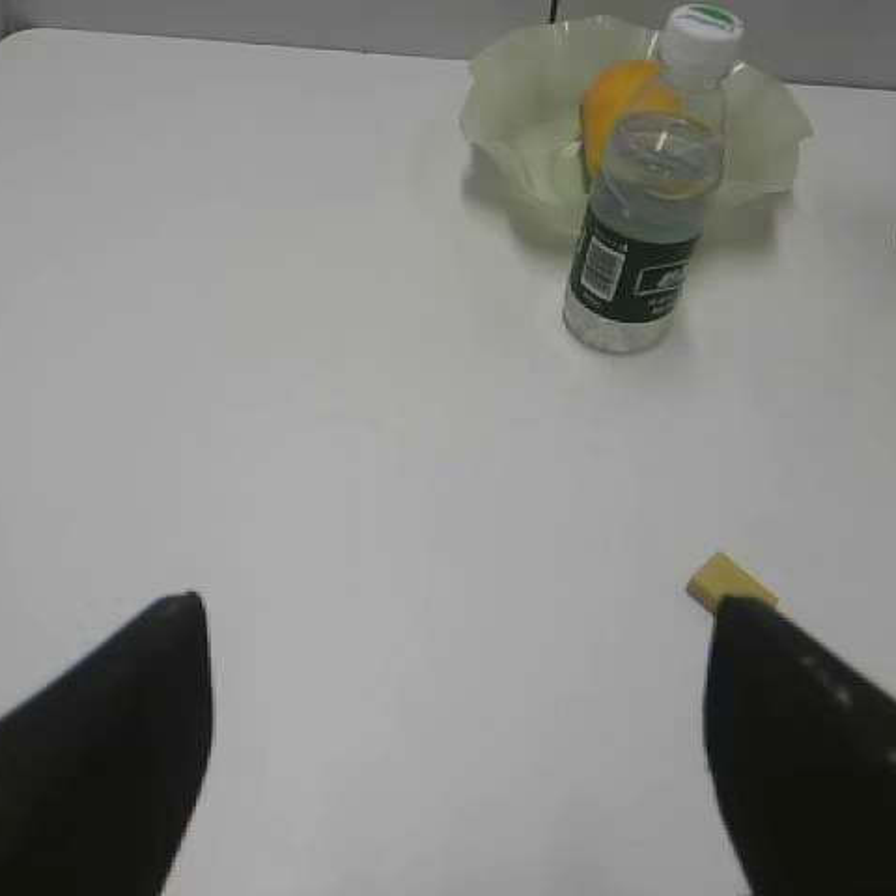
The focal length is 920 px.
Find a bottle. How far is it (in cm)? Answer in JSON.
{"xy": [656, 178], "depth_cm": 41.4}
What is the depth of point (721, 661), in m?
0.11
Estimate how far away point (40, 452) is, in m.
0.42
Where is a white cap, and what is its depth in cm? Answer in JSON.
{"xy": [702, 36], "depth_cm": 37.6}
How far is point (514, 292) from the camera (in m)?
0.52
